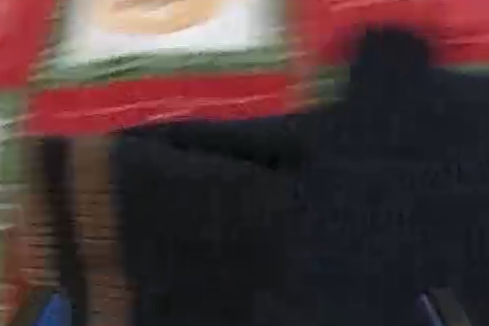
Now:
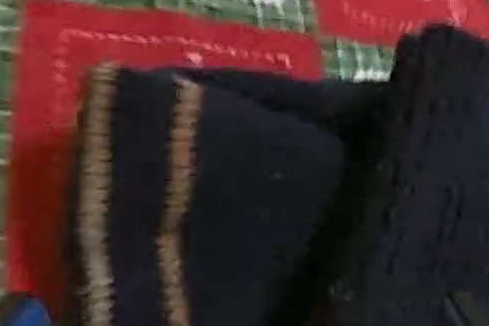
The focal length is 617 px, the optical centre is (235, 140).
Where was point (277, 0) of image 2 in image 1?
[254, 44]
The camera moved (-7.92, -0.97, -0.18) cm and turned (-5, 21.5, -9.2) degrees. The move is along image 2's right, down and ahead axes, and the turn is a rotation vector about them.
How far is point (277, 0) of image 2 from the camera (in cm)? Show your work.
Same point in image 1: (254, 44)
Lens distortion: small
Corrected for the turn = (254, 44) rotated by (5, -21.5, 9.2) degrees = (34, -35)
Parallax in x = 34 - 277 = -243 px
Pixels from centre = 34 - 235 = -201 px
Depth = (focal length × move right - pixels from centre × move ahead) / parallax = (617 × (-7.92) - (-201) × (-0.18)) / (-243) = (-4886.64 - 36.18) / (-243) = -4922.82 / (-243) = 20.3 cm
